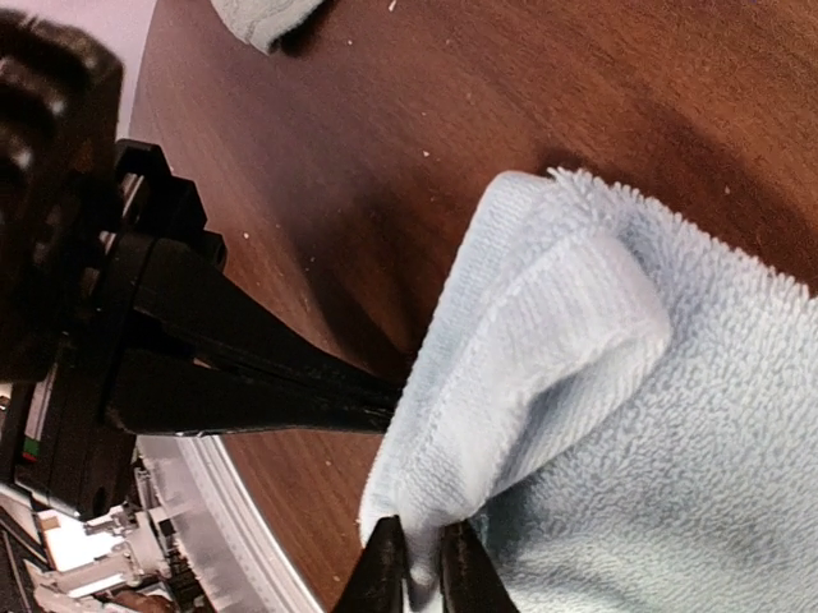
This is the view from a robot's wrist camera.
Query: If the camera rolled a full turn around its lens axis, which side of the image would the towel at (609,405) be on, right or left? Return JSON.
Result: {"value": "right"}
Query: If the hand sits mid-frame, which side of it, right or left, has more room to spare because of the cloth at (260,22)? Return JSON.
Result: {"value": "right"}
